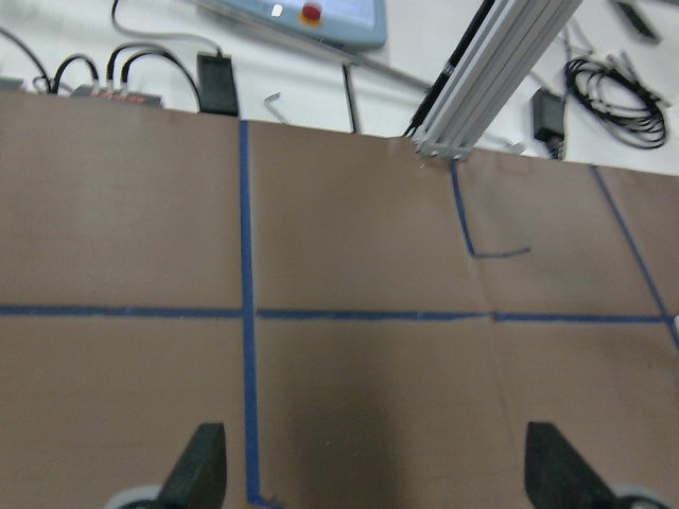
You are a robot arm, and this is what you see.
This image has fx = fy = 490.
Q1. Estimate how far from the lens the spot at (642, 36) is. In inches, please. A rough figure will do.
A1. 37 in

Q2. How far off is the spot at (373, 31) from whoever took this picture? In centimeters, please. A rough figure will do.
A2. 70 cm

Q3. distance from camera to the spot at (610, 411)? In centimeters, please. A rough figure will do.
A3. 48 cm

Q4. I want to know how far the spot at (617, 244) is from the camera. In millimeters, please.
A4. 575 mm

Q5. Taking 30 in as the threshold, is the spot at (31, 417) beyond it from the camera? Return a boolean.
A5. false

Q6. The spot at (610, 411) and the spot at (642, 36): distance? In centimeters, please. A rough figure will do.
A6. 81 cm

